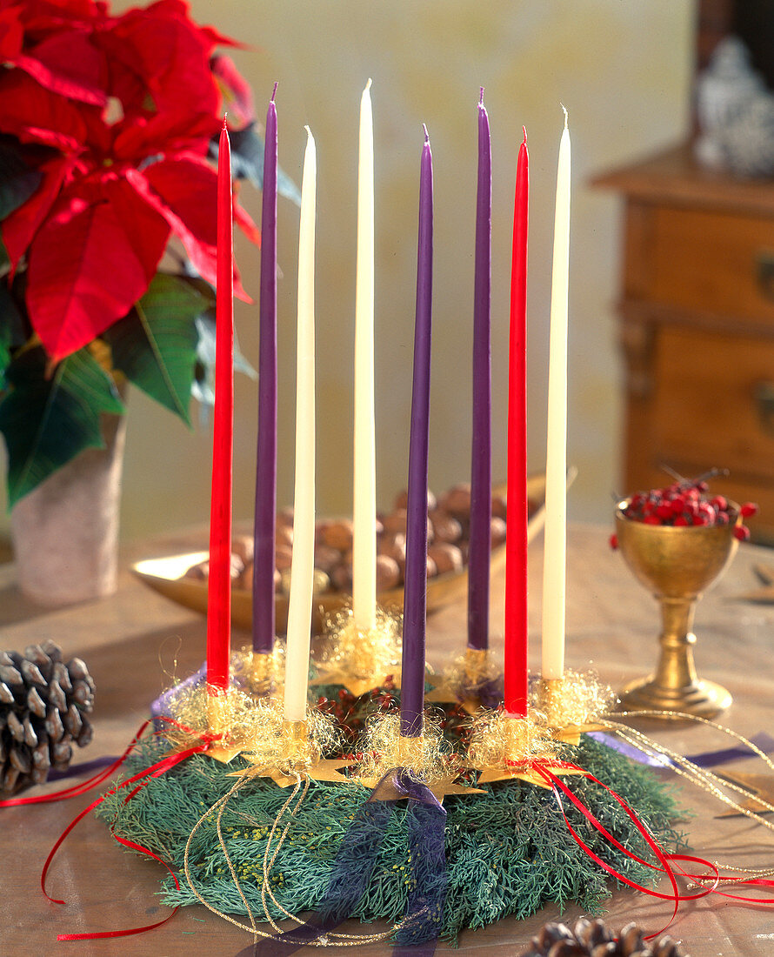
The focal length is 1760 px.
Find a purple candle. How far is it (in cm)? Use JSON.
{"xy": [420, 471], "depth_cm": 79.4}
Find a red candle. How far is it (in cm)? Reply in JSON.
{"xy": [515, 465], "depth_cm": 80.5}
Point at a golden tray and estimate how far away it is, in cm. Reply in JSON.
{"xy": [326, 602], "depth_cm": 109.4}
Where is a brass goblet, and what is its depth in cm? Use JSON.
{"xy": [678, 598], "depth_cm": 102.8}
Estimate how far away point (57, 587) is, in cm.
119.6
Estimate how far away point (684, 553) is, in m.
1.004
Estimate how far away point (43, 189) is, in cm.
105.4
